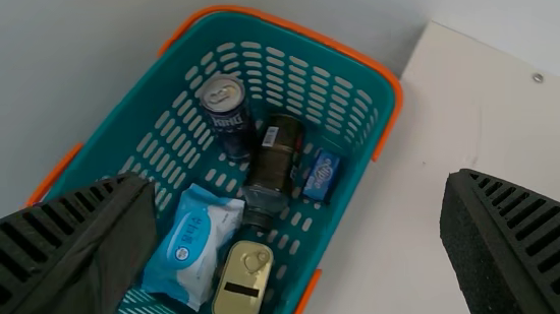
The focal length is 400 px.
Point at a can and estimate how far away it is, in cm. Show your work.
Pixel: (222, 97)
Edge pixels: (212, 127), (248, 112)
Size in the image = √((248 − 212)² + (127 − 112)²) = 39 px
Real size ≈ 5.0 cm
Distance = focal length × real size ÷ size in the image = 400 × 5.0 ÷ 39 = 51.3 cm
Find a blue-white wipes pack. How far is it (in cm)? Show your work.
Pixel: (179, 270)
Edge pixels: (171, 297), (213, 194)
Size in the image = √((213 − 171)² + (297 − 194)²) = 111 px
Real size ≈ 14.0 cm
Distance = focal length × real size ÷ size in the image = 400 × 14.0 ÷ 111 = 50.5 cm
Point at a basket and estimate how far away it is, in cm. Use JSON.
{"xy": [295, 71], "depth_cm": 55.0}
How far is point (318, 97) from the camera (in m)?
0.573
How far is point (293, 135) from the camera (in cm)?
56.6
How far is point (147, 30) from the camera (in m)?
0.529
